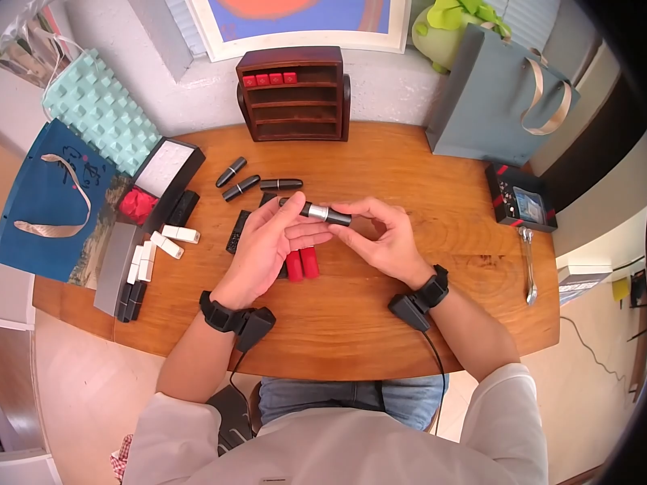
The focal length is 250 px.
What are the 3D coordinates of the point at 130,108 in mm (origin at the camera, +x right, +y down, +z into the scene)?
(-366, -277, 326)

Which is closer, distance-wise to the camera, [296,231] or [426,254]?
[296,231]

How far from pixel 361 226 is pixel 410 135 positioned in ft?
0.823

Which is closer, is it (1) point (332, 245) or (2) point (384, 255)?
(2) point (384, 255)

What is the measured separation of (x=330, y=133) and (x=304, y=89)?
0.101 m

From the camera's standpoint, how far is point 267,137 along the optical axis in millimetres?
442

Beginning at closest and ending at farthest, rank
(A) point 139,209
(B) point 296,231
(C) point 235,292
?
(C) point 235,292 → (B) point 296,231 → (A) point 139,209

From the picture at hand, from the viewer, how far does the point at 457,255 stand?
0.397 meters

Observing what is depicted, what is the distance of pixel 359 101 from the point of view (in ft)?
1.474

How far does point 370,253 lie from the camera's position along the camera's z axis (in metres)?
0.309

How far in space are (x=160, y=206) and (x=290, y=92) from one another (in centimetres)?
30.9

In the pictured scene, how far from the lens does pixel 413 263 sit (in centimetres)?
32.3

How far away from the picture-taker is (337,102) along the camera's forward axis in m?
0.364

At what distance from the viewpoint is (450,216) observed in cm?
42.2

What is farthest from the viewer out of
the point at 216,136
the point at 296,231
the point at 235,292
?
the point at 216,136

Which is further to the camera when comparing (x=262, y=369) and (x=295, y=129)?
(x=295, y=129)

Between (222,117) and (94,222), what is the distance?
0.360 meters

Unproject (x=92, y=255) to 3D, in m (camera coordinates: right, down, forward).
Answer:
(-0.468, 0.023, 0.344)

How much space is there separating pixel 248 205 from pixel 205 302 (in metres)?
0.198

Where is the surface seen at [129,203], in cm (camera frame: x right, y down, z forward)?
(-38.9, -8.4, 38.7)

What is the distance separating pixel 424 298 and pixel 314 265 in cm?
17.3

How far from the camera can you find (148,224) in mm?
375

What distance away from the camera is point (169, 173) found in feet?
1.370
